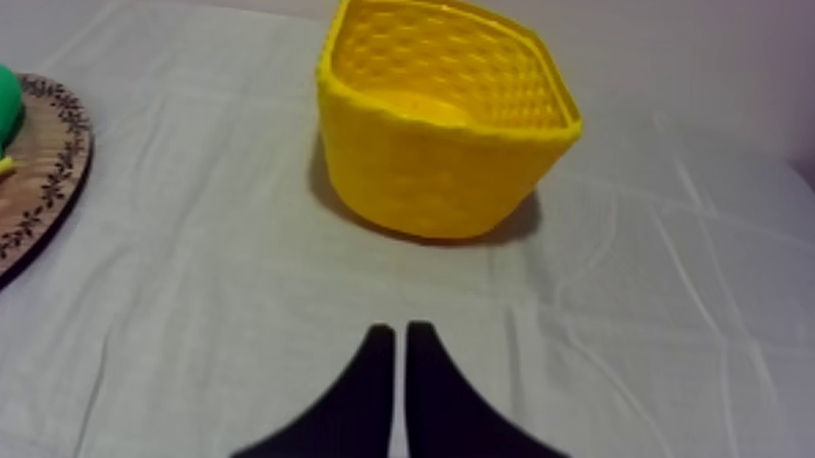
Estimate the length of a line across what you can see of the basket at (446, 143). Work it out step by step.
Actual span ≈ 15.6 cm
Edge pixels: (318, 79), (556, 159)
Span in the image = √((556 - 318)² + (159 - 79)²) = 251 px
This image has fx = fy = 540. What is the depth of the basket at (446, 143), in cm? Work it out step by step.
Depth = focal length · actual span / span in the image = 540 · 15.6 / 251 = 33.6 cm
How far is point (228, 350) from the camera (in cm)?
28.2
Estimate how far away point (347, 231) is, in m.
0.368
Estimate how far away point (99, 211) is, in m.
0.322
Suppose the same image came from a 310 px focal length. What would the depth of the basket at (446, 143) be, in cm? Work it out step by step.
Depth = focal length · actual span / span in the image = 310 · 15.6 / 251 = 19.3 cm
